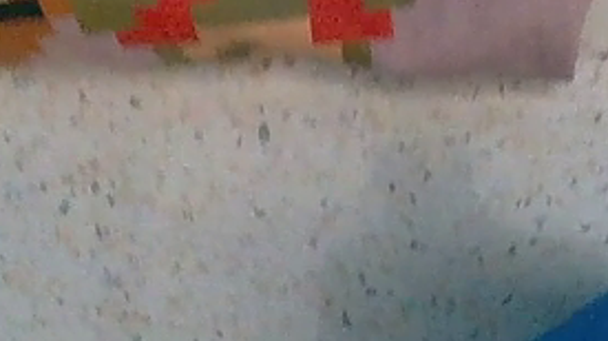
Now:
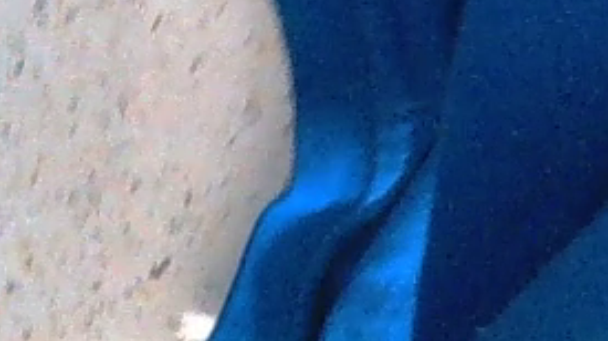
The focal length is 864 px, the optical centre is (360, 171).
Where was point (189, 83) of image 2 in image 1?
out of view
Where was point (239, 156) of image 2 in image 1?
out of view
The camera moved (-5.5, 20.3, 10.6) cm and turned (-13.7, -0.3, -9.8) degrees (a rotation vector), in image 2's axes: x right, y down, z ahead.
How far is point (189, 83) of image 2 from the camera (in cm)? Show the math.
Match in image 1: out of view, so can't triangulate
Estimated depth ≈ 19.1 cm
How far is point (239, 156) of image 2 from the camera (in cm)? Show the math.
Match in image 1: out of view, so can't triangulate
Estimated depth ≈ 19.4 cm
